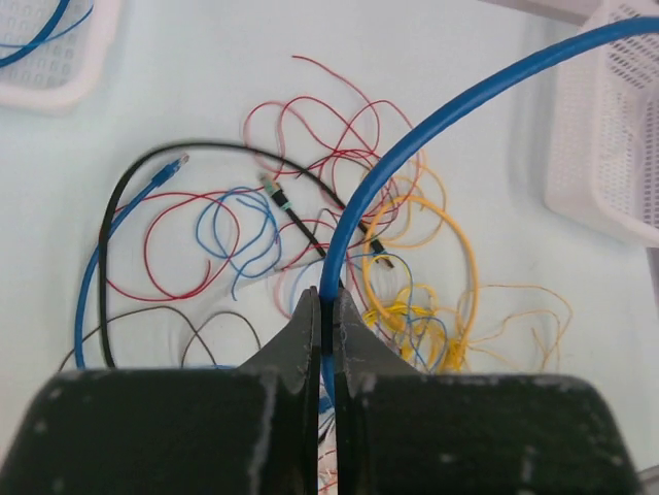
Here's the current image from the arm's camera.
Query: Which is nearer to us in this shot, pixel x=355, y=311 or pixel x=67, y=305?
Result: Pixel x=355, y=311
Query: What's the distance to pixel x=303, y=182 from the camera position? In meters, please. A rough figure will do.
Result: 0.44m
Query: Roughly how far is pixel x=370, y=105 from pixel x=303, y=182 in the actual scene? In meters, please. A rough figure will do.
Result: 0.14m
